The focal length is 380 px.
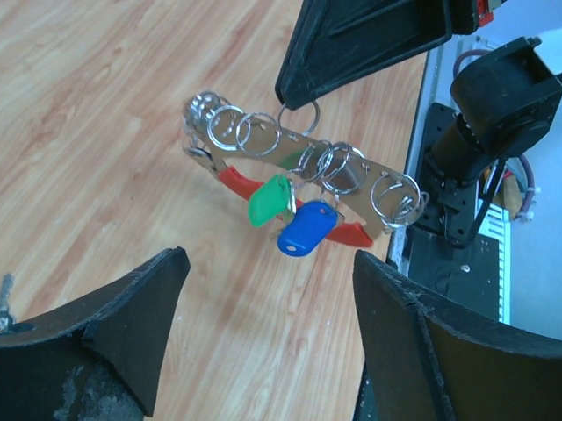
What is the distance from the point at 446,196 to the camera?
0.428 metres

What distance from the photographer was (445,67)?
572 millimetres

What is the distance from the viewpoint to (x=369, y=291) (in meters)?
0.124

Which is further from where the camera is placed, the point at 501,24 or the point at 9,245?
the point at 501,24

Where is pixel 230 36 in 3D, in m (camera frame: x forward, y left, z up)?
(0.503, 0.068, 0.232)

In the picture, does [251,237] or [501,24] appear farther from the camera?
[501,24]

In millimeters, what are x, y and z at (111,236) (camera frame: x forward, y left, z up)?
(333, 152, -23)

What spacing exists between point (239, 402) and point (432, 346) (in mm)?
253

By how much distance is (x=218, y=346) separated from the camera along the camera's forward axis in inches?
12.12

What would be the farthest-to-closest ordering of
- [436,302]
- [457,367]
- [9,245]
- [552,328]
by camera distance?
[552,328] > [9,245] > [436,302] > [457,367]

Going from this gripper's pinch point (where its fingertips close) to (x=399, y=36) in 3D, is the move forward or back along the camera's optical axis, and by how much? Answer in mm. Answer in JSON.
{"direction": "forward", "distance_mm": 31}

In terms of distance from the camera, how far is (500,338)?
0.233 feet

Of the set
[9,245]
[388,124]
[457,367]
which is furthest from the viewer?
[388,124]

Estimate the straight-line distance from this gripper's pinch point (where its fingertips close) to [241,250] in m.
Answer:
0.208

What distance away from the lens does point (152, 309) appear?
4.31 inches

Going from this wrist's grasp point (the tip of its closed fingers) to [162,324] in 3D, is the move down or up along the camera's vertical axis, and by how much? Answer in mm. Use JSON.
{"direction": "down", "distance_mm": 18}

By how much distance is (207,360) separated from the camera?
30.0 centimetres

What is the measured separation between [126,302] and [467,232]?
399 millimetres

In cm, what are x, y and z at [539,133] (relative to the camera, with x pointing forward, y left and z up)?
(34.7, -23.3, 6.9)

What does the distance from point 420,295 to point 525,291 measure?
37.1cm

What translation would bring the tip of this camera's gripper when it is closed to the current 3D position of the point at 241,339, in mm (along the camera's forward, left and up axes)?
(165, 27, -89)

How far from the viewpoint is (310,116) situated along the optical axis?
1.512 ft

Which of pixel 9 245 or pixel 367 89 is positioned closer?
pixel 9 245

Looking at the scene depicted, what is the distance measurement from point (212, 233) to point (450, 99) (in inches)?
15.40

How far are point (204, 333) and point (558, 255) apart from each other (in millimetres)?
397

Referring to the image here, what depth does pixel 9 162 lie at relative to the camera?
34.5 cm

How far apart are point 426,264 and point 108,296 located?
0.353 meters
